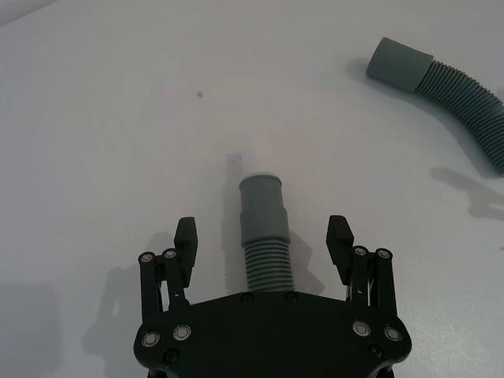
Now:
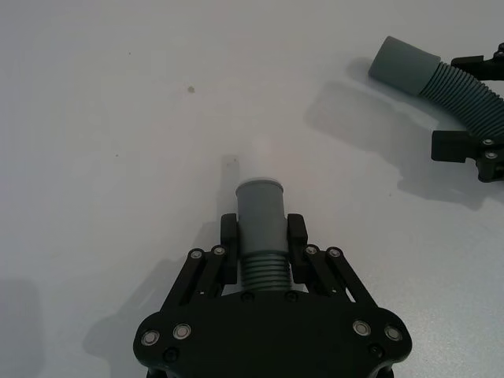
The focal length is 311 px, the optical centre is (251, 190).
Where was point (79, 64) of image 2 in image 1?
[97, 75]
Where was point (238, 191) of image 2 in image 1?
[241, 186]
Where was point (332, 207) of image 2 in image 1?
[330, 201]
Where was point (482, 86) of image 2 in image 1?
[473, 82]
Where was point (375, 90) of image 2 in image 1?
[372, 89]
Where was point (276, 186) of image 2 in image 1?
[274, 180]
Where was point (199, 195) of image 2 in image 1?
[206, 192]
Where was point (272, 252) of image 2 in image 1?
[269, 240]
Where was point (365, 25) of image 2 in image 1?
[364, 26]
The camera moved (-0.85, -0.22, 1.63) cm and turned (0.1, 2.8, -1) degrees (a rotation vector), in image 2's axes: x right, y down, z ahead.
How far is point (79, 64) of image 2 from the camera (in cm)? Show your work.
Match in image 1: (97, 75)
Lens distortion: small
Without the rotation = (97, 75) rotated by (-0.1, -2.8, 1) degrees = (80, 70)
Disparity in y = 70 - 64 = 6 px, too small to triangulate
Estimated depth ≈ 22.9 cm
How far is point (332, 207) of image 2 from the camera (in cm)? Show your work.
Match in image 1: (330, 201)
Lens distortion: small
Without the rotation = (330, 201) rotated by (-0.1, -2.8, 1) degrees = (314, 203)
Disparity in x = 314 - 332 = -18 px
Pixels from centre = 314 - 251 = 63 px
Depth = (focal length · move right - pixels from centre · move ahead) / disparity = (311 · (-0.85) - 63 · 1.63) / (-18) = (-264.35 - 102.69) / (-18) = -367.04 / (-18) = 20.4 cm
